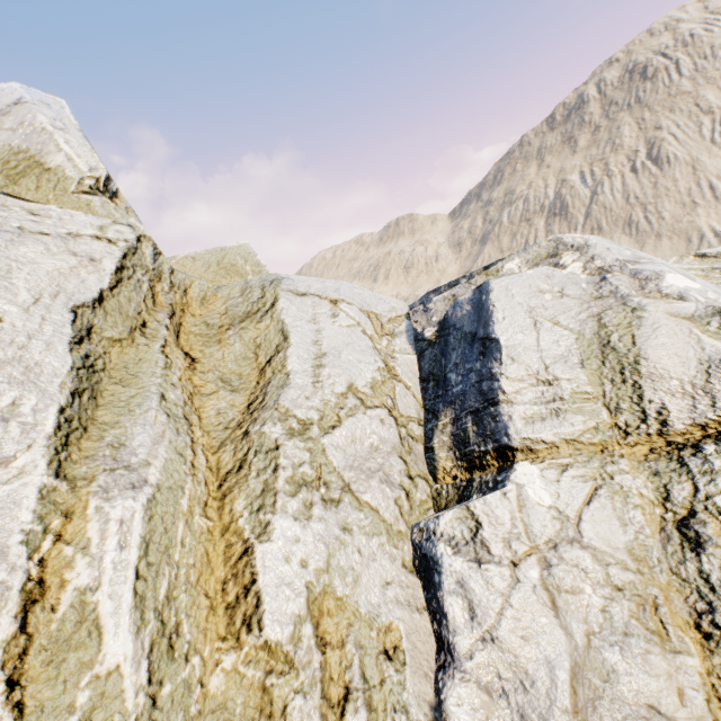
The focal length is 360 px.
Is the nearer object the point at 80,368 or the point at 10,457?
the point at 10,457

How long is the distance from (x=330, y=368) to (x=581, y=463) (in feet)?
11.8

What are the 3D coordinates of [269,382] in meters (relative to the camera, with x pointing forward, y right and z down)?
(5.32, -1.34, 0.32)

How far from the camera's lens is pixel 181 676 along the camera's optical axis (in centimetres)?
275

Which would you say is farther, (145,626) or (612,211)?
(612,211)

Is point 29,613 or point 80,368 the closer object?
point 29,613

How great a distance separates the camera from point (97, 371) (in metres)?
4.03

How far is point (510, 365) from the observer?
508cm

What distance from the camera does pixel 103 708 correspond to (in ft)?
7.36

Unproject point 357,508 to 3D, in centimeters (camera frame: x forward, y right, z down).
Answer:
(441, -3, 181)

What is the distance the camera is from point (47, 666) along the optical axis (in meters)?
2.20

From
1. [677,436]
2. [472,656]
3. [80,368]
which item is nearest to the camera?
[472,656]

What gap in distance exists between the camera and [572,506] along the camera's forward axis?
13.0ft

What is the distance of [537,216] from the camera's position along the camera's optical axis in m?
64.6

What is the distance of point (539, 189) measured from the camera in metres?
68.7

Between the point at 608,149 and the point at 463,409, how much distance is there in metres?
78.3

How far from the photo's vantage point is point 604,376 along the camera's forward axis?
4.84 meters

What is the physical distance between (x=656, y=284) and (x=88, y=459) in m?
7.53

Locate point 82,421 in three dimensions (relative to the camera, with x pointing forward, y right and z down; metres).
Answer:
(3.49, -2.69, 0.59)

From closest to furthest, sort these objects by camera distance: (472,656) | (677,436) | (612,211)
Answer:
1. (472,656)
2. (677,436)
3. (612,211)

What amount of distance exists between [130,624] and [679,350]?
20.7ft

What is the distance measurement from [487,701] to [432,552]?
4.20 feet

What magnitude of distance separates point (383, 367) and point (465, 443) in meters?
2.00
